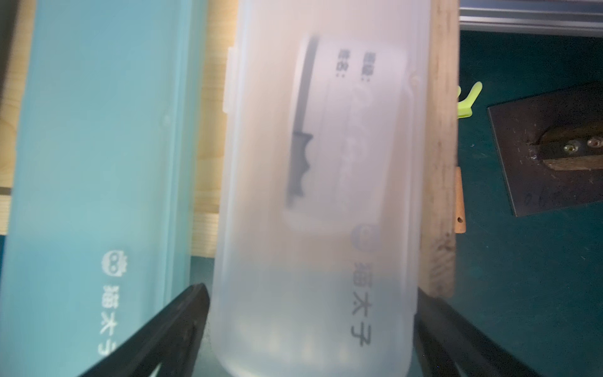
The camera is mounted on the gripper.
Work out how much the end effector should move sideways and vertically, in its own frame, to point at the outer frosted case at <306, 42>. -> Move 1 millimeter right and 96 millimeters up.
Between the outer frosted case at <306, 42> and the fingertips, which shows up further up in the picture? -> In the picture, the outer frosted case at <306, 42> appears further up.
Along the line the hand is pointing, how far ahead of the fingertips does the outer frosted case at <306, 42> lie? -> Still 35 millimeters.
